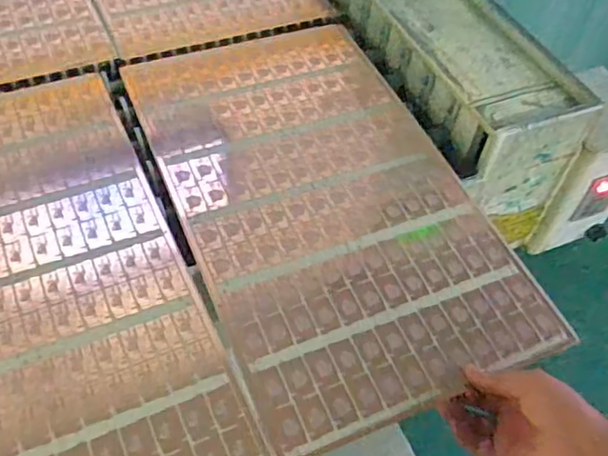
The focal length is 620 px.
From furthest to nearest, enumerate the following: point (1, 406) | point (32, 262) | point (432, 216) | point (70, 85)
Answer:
point (70, 85), point (432, 216), point (32, 262), point (1, 406)

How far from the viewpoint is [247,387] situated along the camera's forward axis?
53.0cm

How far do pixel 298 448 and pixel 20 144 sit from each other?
44.2 centimetres

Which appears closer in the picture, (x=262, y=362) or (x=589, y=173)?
(x=262, y=362)

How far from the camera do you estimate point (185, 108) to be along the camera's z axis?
73.2 centimetres

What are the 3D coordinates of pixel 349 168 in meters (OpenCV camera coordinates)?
(0.050, -0.067, 0.695)

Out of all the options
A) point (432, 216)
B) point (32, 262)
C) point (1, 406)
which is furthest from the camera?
point (432, 216)

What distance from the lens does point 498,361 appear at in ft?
1.86

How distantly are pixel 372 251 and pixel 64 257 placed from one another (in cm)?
29.9

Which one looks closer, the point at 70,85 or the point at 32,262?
the point at 32,262

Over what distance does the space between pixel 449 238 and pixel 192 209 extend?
10.52 inches

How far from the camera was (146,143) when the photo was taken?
695 mm

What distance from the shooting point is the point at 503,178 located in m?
0.72

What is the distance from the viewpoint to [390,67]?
0.84m

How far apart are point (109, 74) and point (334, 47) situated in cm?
29.1

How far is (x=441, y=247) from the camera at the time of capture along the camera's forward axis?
63.9 centimetres

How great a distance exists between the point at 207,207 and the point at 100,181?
0.12 m

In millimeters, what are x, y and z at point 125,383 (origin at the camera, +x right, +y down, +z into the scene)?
(-149, 130, 520)

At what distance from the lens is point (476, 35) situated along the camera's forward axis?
78.4cm

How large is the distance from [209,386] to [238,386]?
0.98 inches

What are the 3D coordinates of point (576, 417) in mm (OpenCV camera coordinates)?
(209, 146, 478)

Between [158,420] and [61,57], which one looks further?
[61,57]

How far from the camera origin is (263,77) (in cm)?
78.0
